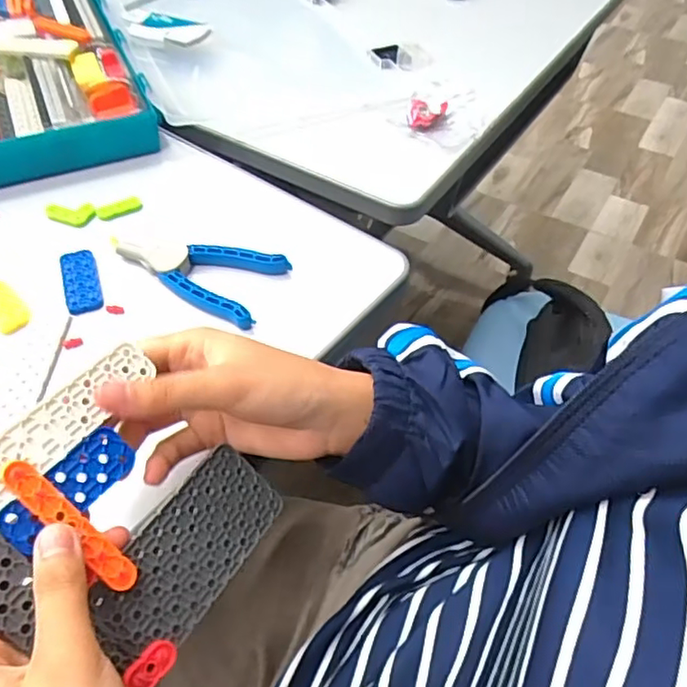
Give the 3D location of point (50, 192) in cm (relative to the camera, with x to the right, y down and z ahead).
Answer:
(-25.0, -12.8, 52.1)

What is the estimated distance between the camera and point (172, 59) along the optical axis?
666 millimetres

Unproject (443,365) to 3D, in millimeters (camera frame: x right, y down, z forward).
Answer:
(57, 13, 347)

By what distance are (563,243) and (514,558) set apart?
123.4 centimetres

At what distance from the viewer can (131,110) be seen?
548mm

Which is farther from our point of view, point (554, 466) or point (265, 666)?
point (265, 666)

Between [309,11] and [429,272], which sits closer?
[309,11]

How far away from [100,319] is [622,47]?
85.13 inches

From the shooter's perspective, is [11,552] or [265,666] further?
[265,666]

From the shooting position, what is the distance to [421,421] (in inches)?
13.10

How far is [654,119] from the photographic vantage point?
5.679ft

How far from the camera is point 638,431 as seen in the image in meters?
0.217

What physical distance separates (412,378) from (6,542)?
208 millimetres

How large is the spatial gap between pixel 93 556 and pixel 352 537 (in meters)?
0.239

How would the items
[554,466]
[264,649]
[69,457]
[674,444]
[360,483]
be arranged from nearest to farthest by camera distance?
[674,444] < [554,466] < [69,457] < [360,483] < [264,649]

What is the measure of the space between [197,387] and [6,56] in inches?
20.34

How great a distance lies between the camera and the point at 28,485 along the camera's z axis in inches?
10.29

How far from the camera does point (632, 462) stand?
0.717ft

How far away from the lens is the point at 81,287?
449 millimetres

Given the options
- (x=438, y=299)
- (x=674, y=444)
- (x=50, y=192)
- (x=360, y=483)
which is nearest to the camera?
(x=674, y=444)

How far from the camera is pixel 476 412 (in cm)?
35.3

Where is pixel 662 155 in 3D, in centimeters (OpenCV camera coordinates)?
(85.5, -50.5, 164.1)

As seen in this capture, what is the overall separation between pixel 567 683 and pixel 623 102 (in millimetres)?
1961
